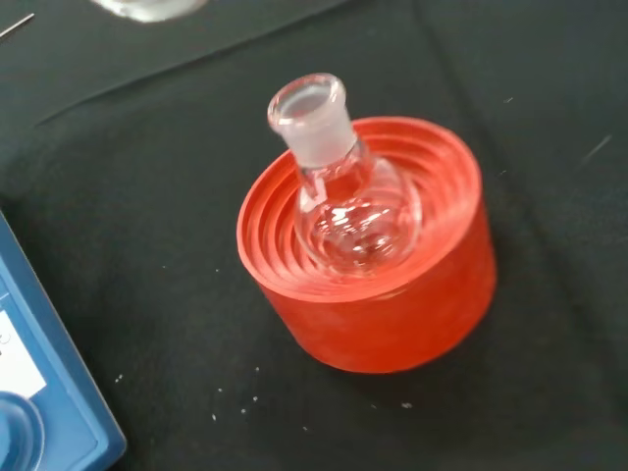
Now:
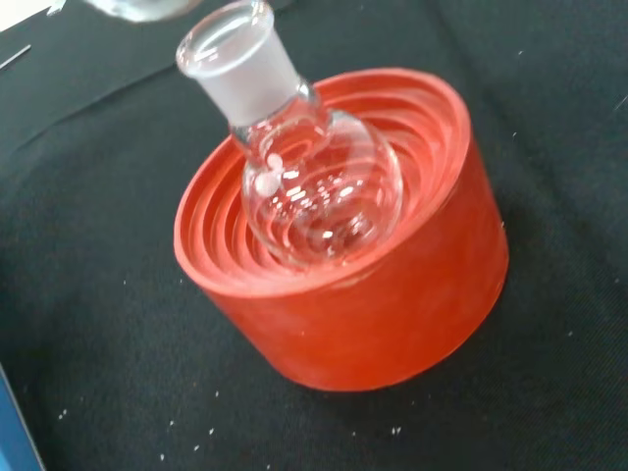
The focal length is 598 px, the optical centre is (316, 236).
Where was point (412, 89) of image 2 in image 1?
[432, 140]
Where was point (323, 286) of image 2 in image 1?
[367, 299]
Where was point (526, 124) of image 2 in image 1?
[513, 163]
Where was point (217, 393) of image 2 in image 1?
[257, 368]
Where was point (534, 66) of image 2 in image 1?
[522, 111]
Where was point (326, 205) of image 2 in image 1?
[362, 230]
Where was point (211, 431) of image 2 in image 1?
[255, 398]
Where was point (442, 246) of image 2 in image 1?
[454, 272]
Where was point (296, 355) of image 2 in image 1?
[333, 345]
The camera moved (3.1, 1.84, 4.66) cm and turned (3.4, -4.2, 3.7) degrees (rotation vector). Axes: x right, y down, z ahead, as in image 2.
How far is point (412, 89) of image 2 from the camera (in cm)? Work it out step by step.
In image 1: (432, 140)
Lens distortion: small
Corrected for the turn = (432, 140) rotated by (-3.4, 4.2, -3.7) degrees = (472, 166)
Parallax in y = 166 - 89 = 77 px
Pixels from centre = 166 - 236 = -70 px
Depth = (focal length * move down - pixels from centre * move ahead) / parallax = (598 * 1.84 - (-70) * 4.66) / 77 = (1100.32 - (-326.2)) / 77 = 1426.52 / 77 = 18.5 cm
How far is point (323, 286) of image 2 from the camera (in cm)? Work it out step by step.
In image 1: (367, 299)
Lens distortion: small
Corrected for the turn = (367, 299) rotated by (-3.4, 4.2, -3.7) degrees = (417, 331)
Parallax in x = 417 - 323 = 94 px
Pixels from centre = 417 - 316 = 101 px
Depth = (focal length * move right - pixels from centre * move ahead) / parallax = (598 * 3.1 - 101 * 4.66) / 94 = (1853.8 - 470.66) / 94 = 1383.14 / 94 = 14.7 cm
